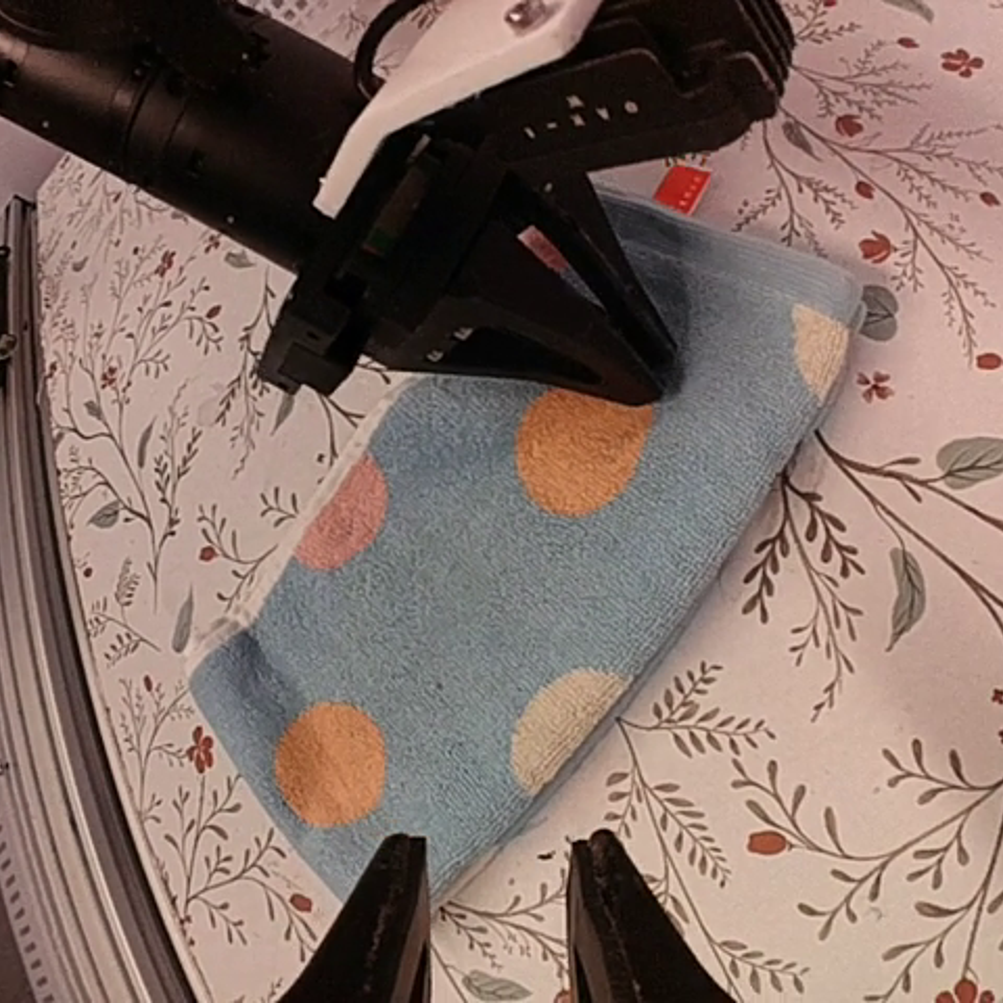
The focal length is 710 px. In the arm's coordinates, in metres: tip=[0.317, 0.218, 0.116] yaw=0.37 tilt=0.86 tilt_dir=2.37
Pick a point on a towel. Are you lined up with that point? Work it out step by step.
Towel: pixel (500, 563)
Spot straight below the gripper: (497, 860)
Gap right in the picture ≈ -0.044 m
Gap up in the picture ≈ 0.069 m
Picture right, in the arm's axes = (cos(yaw), sin(yaw)) = (cos(0.37), sin(0.37)) = (0.932, 0.362)
Picture up, in the arm's axes = (-sin(yaw), cos(yaw)) = (-0.362, 0.932)
Move = gap right × picture right + gap up × picture up = -0.044 × (0.932, 0.362) + 0.069 × (-0.362, 0.932) = (-0.066, 0.048) m
Goal = tip + move = (0.317, 0.218) + (-0.066, 0.048) = (0.251, 0.266) m
Length of the move = √((-0.066)² + 0.048²) = 0.082 m
Lined up (within 0.02 m)? 0.082 ≥ 0.02, so no
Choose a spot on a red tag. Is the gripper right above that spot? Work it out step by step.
Red tag: pixel (682, 189)
Spot straight below the gripper: (497, 860)
Gap right in the picture ≈ 0.028 m
Gap up in the picture ≈ 0.196 m
Picture right, in the arm's axes = (cos(yaw), sin(yaw)) = (cos(0.37), sin(0.37)) = (0.932, 0.362)
Picture up, in the arm's axes = (-sin(yaw), cos(yaw)) = (-0.362, 0.932)
Move = gap right × picture right + gap up × picture up = 0.028 × (0.932, 0.362) + 0.196 × (-0.362, 0.932) = (-0.045, 0.193) m
Goal = tip + move = (0.317, 0.218) + (-0.045, 0.193) = (0.272, 0.411) m
Length of the move = √((-0.045)² + 0.193²) = 0.198 m
Lined up (within 0.02 m)? 0.198 ≥ 0.02, so no
